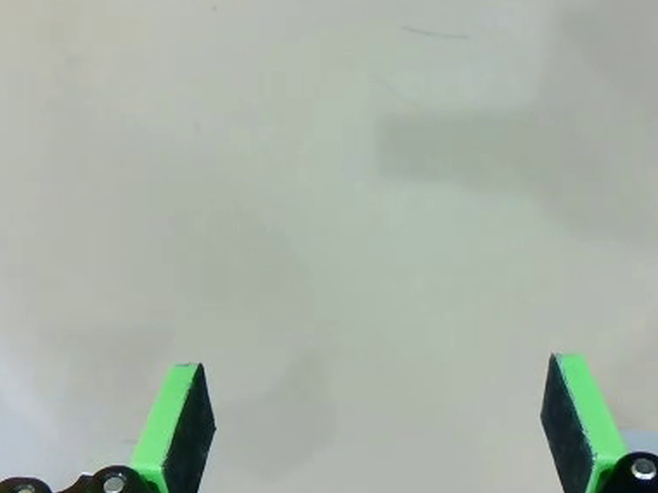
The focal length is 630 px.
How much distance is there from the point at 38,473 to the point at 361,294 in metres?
0.338

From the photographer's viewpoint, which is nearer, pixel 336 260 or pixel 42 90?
pixel 336 260

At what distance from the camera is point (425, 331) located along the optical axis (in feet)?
1.026

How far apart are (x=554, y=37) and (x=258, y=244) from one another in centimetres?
17.7

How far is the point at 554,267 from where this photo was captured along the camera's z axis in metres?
0.282

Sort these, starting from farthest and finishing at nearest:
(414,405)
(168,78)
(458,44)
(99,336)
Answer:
(99,336) > (414,405) > (168,78) > (458,44)

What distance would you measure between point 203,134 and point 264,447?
0.190 meters

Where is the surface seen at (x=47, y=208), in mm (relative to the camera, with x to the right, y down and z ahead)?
(-174, -21, 362)

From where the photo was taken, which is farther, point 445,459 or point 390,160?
point 445,459

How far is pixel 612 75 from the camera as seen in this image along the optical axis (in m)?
0.245

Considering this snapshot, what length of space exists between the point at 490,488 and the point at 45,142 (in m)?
0.328

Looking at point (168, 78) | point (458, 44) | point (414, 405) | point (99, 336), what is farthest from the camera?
point (99, 336)

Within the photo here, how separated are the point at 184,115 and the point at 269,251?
0.083 meters

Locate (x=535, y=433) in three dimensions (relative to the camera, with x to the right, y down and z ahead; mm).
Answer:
(109, 102, 314)

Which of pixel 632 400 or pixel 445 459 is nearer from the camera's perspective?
pixel 632 400

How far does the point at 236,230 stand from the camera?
326 mm

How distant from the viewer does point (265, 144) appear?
0.998 ft

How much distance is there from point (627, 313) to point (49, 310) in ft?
1.139

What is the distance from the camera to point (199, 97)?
307 millimetres

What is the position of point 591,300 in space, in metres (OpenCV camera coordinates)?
(0.125, 0.027, 0.282)

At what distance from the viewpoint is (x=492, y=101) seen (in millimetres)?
265

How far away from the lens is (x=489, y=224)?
0.934 ft

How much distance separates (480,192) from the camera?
0.281 metres
